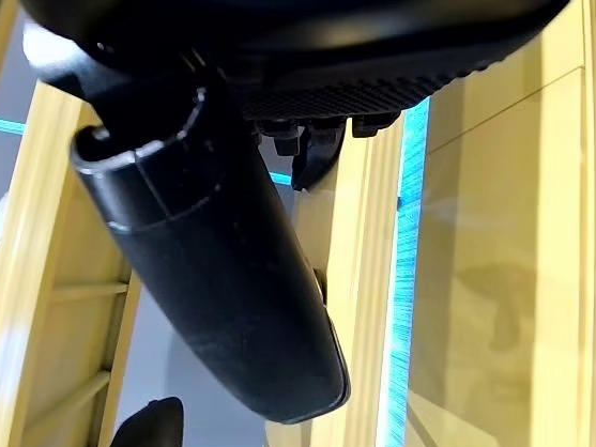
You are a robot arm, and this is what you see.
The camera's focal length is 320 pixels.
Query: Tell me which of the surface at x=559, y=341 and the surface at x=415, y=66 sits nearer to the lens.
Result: the surface at x=415, y=66
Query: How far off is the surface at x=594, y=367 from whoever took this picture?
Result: 429 millimetres
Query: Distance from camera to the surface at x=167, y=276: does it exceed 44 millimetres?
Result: yes
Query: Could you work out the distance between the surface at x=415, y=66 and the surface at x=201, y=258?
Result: 53 millimetres
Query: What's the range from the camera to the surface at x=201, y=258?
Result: 64 millimetres
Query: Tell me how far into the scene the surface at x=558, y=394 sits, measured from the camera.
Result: 465 millimetres
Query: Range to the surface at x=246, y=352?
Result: 78 millimetres
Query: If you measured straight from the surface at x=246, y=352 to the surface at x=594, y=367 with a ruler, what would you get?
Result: 565 millimetres
